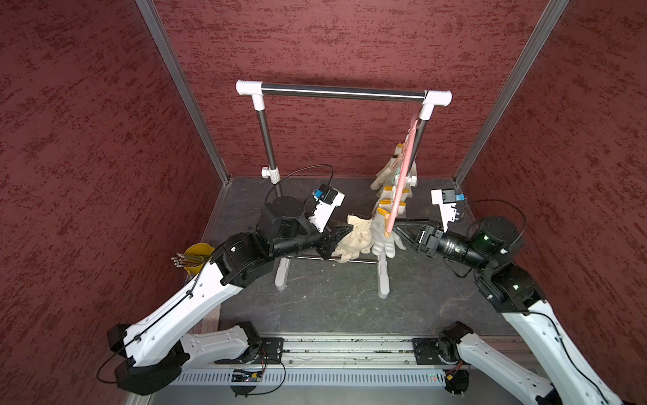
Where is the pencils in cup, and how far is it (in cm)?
(180, 260), 75.4 cm
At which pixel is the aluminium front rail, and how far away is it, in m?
(335, 351), 0.766 m
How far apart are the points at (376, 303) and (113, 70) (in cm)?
102.5
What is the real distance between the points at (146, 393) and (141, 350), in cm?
10.7
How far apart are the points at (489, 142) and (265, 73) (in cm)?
94.8
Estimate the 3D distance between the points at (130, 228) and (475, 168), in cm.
133.2
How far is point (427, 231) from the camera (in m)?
0.494
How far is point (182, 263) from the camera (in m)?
0.754
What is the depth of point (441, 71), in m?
0.859
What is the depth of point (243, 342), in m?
0.622
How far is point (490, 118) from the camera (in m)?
0.986
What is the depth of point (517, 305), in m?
0.423
